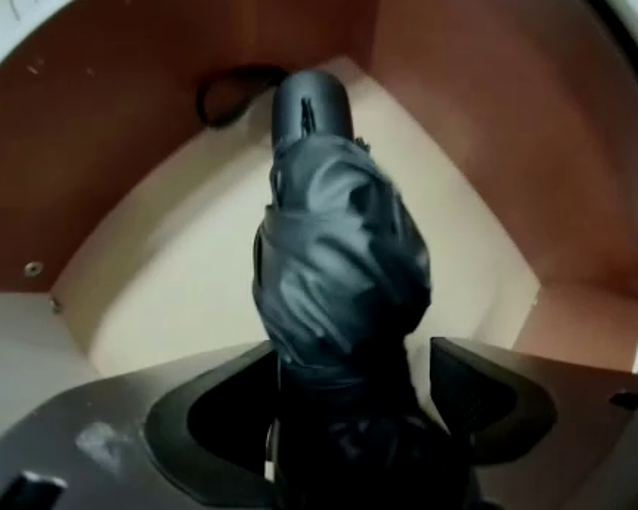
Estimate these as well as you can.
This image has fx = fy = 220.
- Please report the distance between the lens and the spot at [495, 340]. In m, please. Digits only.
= 0.126
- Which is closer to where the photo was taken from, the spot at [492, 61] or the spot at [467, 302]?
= spot at [492, 61]
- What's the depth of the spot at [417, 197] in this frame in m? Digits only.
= 0.133
